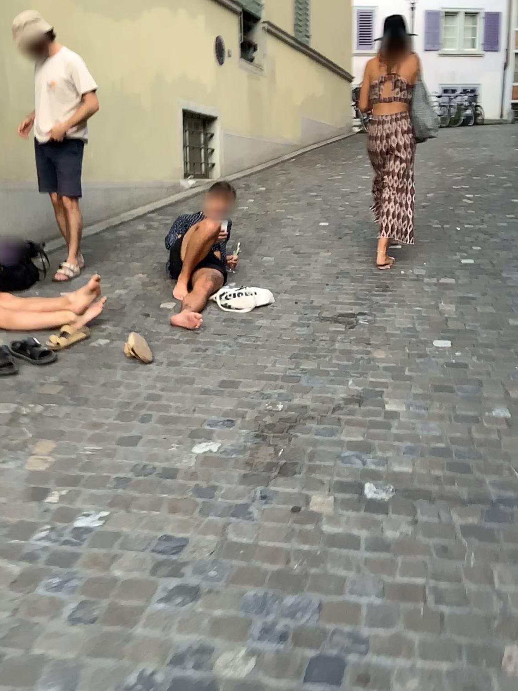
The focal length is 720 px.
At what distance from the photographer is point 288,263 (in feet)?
16.0

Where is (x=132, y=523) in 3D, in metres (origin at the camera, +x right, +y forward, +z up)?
(-0.38, 2.18, -0.54)

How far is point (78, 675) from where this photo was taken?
162cm

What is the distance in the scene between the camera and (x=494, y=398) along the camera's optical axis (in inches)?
119

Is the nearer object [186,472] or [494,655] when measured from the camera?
[494,655]

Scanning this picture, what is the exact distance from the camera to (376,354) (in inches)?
138

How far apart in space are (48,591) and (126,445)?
2.62ft

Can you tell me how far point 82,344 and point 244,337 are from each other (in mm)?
838

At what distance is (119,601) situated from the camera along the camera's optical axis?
186cm

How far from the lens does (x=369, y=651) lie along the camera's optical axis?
1.69 m

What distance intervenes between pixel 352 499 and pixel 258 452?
43 centimetres

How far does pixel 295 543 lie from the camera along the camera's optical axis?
2.09 m

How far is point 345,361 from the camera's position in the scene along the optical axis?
3.43m

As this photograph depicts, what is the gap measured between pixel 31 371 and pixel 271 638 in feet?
6.62

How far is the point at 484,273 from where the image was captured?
478 centimetres

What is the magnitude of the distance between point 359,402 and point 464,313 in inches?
52.8

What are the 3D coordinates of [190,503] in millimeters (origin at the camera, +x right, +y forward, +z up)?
(-219, 2289, -503)

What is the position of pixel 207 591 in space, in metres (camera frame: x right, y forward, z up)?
(-0.14, 1.89, -0.65)

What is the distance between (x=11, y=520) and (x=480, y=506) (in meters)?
1.46
